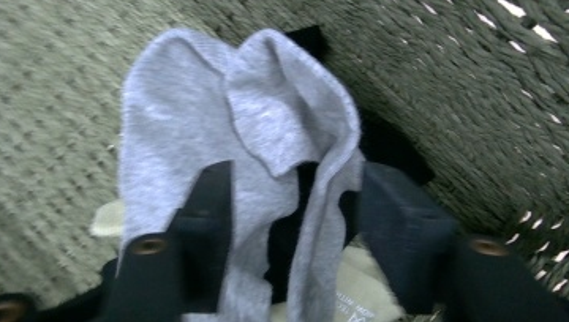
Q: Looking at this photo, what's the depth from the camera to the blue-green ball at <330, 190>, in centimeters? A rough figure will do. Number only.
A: Blue-green ball not found.
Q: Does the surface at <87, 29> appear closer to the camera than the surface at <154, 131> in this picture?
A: No.
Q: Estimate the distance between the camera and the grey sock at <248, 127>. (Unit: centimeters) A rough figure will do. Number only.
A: 14
